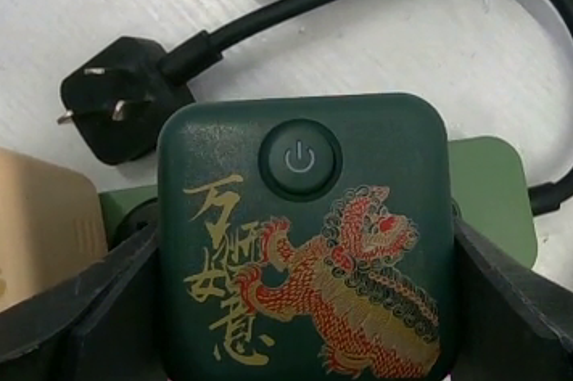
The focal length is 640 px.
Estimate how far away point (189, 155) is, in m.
0.121
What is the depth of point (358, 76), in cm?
22.3
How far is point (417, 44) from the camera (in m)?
0.223
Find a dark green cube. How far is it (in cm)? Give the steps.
Pixel: (308, 206)
Edges: (161, 252), (451, 239)
Size in the image = √((451 − 161)² + (252 − 239)²) = 290 px
Real size ≈ 5.4 cm
Distance from the camera = focal length × real size ÷ size in the image = 640 × 5.4 ÷ 290 = 11.9 cm
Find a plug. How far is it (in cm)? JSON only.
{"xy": [121, 97], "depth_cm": 19.4}
